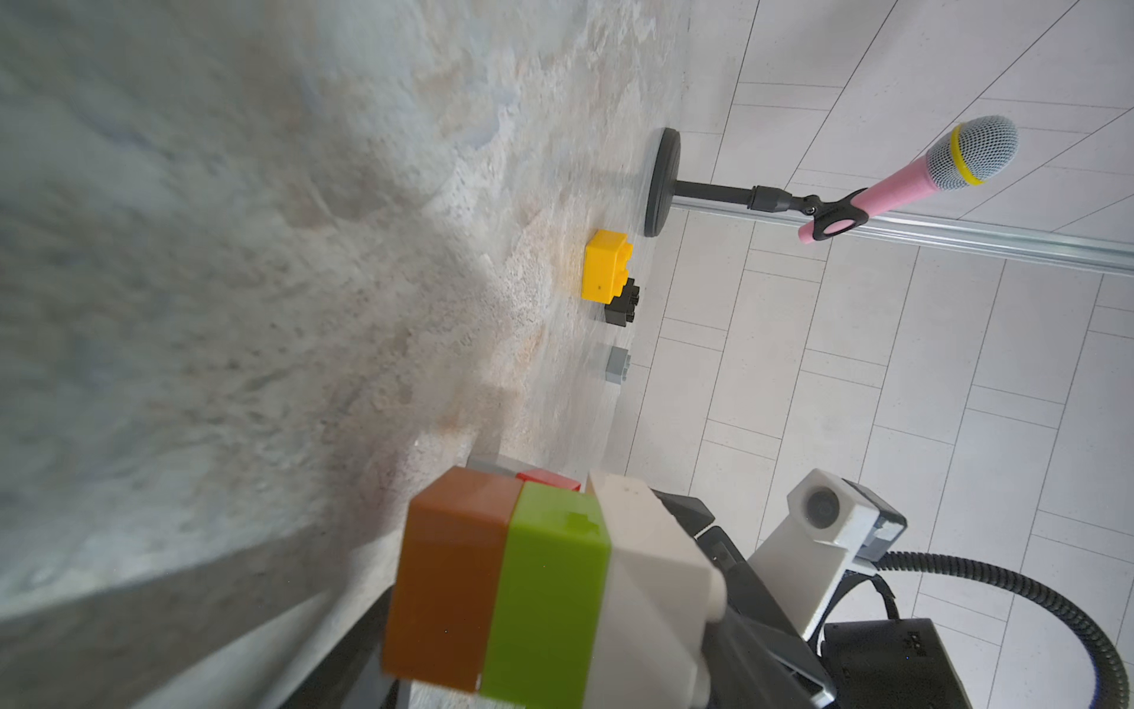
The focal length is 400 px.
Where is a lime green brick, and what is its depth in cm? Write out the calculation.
Pixel: (557, 547)
Edge pixels: (498, 589), (600, 607)
Size in the image = sqrt((600 - 498)^2 + (607 - 589)^2) = 104 px
True size: about 1.7 cm
Depth = focal length * true size / size in the image = 400 * 1.7 / 104 = 6.5 cm
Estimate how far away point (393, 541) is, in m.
0.101
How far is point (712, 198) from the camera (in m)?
0.488
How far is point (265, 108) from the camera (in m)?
0.050
